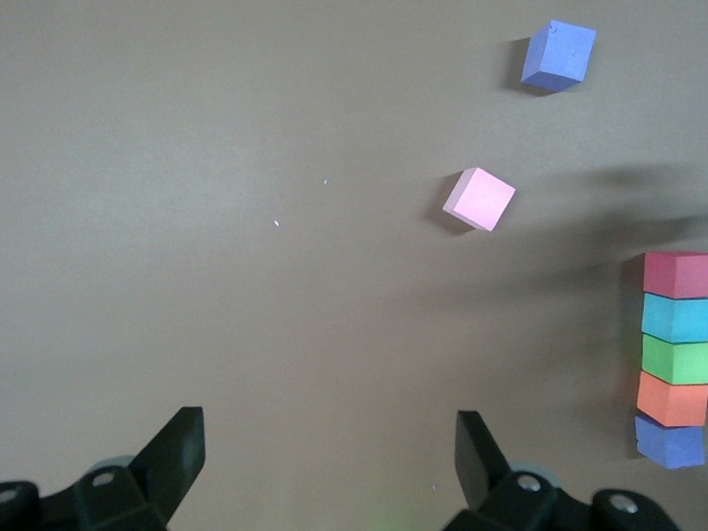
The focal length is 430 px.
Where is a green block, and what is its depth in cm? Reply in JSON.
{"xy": [679, 364], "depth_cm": 60.6}
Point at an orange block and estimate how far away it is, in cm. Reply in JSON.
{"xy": [669, 404], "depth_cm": 61.5}
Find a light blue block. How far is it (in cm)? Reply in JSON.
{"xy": [559, 52], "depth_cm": 53.2}
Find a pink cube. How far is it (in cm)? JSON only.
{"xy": [478, 201], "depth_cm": 55.6}
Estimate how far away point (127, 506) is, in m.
0.094
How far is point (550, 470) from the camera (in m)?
0.688
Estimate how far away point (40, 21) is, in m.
0.549
